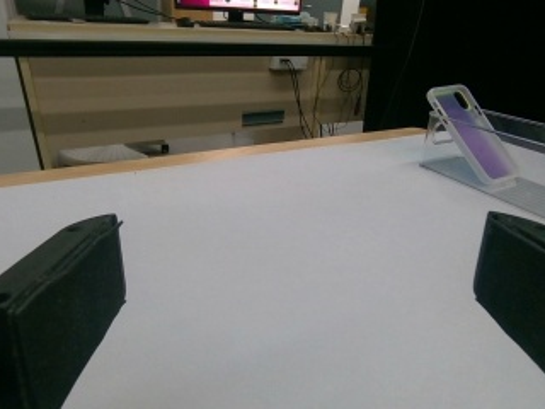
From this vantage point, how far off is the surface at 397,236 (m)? It's roughly 0.339 m from the lens.
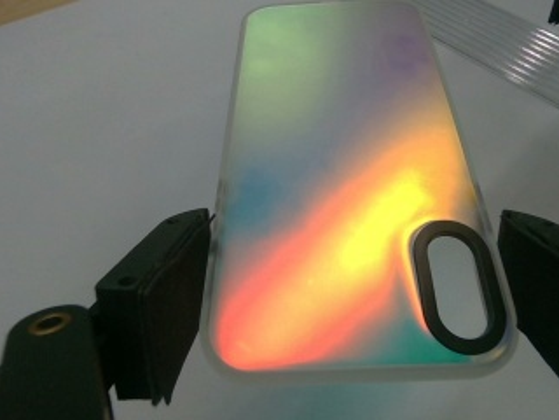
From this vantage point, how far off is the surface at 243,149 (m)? It's roughly 0.098 m from the lens.
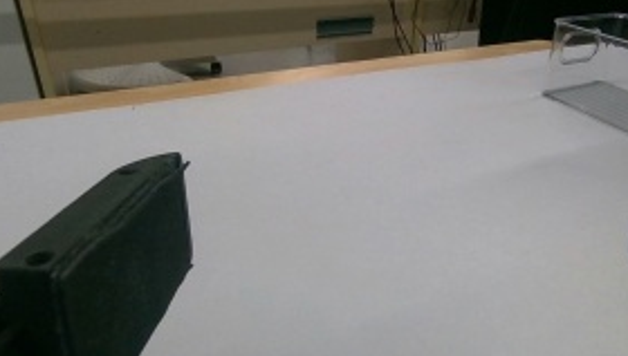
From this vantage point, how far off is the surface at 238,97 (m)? It's roughly 0.432 m from the lens.
